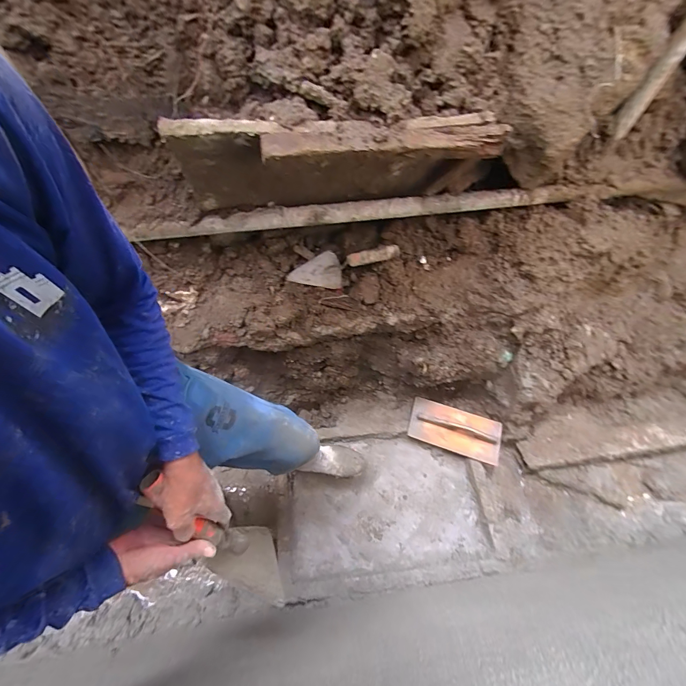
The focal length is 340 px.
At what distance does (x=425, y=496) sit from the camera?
47.05 inches

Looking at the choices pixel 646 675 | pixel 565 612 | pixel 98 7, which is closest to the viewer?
pixel 646 675

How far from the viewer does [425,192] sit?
86.6 centimetres

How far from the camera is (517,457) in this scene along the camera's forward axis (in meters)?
1.280

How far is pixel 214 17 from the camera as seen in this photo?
559 millimetres

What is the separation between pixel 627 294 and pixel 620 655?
113.6 centimetres

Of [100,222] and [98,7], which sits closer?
[100,222]

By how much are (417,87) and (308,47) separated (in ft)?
0.613

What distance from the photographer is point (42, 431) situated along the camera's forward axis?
25.1cm

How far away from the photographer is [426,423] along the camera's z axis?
1243 mm

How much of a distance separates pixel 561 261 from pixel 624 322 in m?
0.424

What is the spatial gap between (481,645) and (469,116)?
84.1cm

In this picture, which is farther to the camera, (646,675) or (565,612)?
(565,612)

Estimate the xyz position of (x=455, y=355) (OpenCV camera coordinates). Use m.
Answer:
(0.375, 0.040, 1.142)

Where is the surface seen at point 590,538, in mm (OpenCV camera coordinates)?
(823, 651, 1136)

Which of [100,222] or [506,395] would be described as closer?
[100,222]

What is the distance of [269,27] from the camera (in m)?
0.523

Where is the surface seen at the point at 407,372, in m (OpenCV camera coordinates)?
(0.219, 0.102, 1.167)

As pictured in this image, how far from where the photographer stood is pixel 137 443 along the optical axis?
1.231 ft

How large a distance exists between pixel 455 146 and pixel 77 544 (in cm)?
75.8

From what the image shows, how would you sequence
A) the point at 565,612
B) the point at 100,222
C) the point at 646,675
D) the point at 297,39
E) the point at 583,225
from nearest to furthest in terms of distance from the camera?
the point at 100,222 < the point at 646,675 < the point at 297,39 < the point at 565,612 < the point at 583,225

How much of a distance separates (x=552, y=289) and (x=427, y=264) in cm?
38.3

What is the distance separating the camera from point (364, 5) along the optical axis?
51.4 cm
